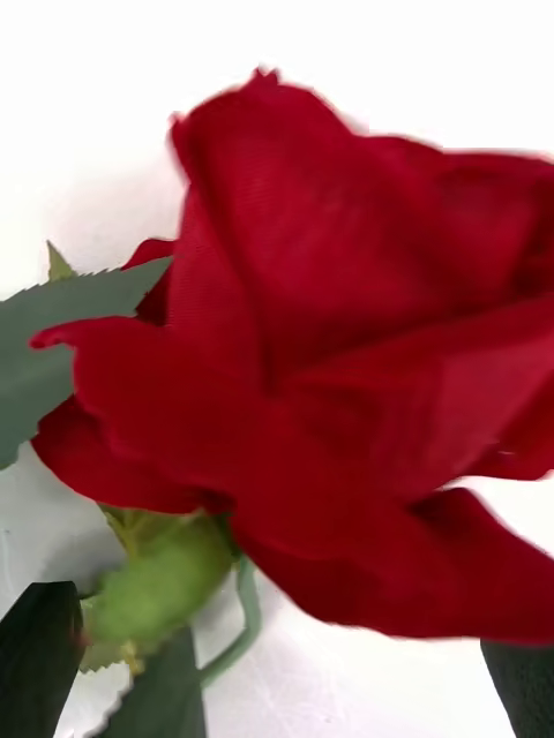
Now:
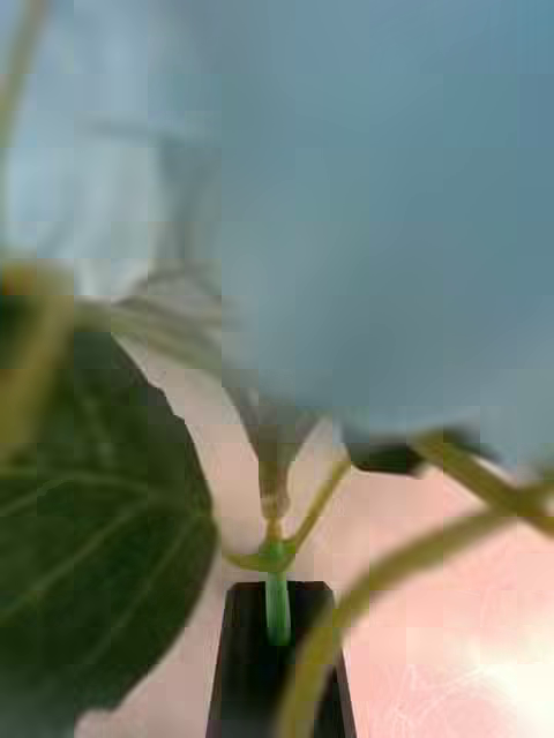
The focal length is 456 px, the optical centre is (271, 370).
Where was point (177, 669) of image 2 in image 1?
out of view
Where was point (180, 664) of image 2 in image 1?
out of view
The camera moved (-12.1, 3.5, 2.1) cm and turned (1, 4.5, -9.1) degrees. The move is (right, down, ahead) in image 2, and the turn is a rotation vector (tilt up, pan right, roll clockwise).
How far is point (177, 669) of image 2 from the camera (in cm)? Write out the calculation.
Match in image 1: out of view, so can't triangulate
Estimated depth ≈ 8.9 cm
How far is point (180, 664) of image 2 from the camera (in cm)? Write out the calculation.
Match in image 1: out of view, so can't triangulate
Estimated depth ≈ 8.9 cm
